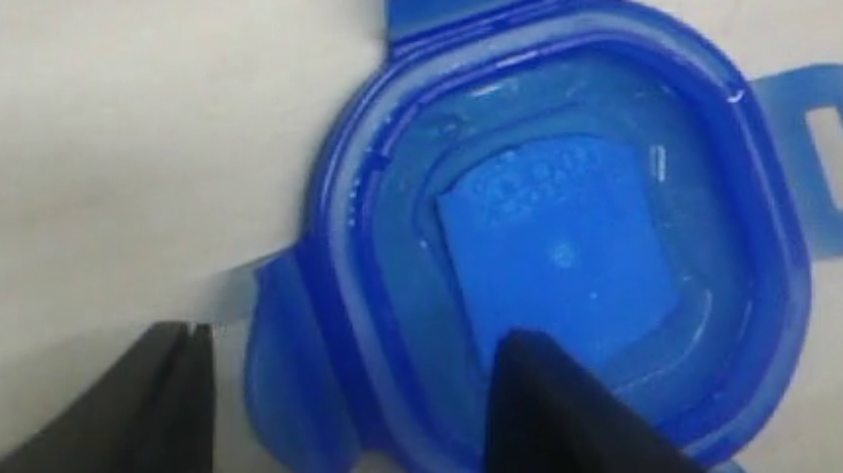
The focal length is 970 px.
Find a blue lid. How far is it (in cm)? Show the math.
Position in the image: (554, 164)
Opposite edges: (335, 124), (784, 387)
Apparent size = √((784 − 335)² + (387 − 124)²) = 520 px
Actual size ≈ 8.8 cm
Distance = focal length × actual size / apparent size = 970 × 8.8 / 520 = 16.4 cm
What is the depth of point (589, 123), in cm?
16.3
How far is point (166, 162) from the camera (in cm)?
14.7
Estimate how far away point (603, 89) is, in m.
0.16
